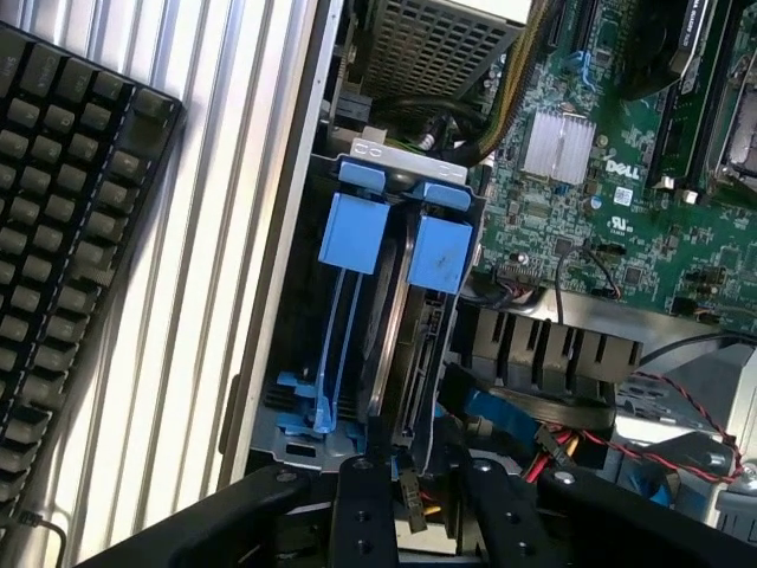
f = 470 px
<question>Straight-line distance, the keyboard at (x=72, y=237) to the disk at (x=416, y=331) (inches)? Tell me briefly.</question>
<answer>Looks like 9.0 inches.</answer>
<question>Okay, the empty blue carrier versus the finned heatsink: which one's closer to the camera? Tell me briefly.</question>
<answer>The empty blue carrier, it seems.</answer>
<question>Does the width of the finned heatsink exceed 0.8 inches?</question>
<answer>Yes</answer>
